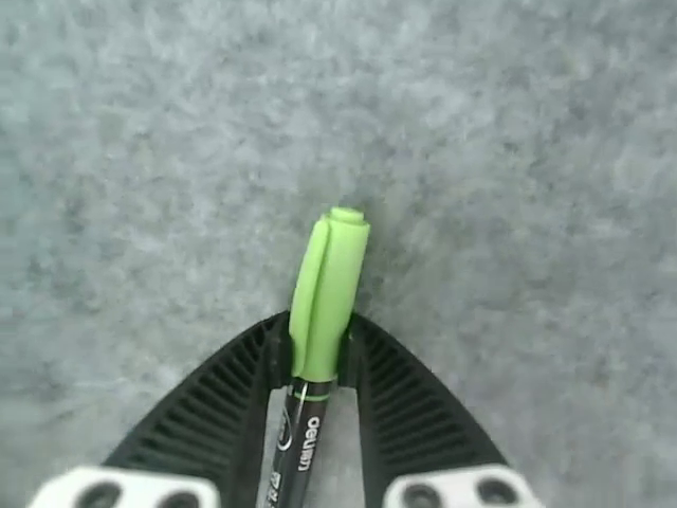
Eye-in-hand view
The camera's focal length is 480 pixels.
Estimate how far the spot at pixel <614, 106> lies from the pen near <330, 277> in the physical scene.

The segment joining the pen near <330, 277> and the spot at pixel <614, 106> has a length of 7.6cm.

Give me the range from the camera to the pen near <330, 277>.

The pen near <330, 277> lies at roughly 10.5cm from the camera.

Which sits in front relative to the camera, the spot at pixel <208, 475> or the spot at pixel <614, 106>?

Comparing the spot at pixel <208, 475> with the spot at pixel <614, 106>, the nearer to the camera is the spot at pixel <208, 475>.

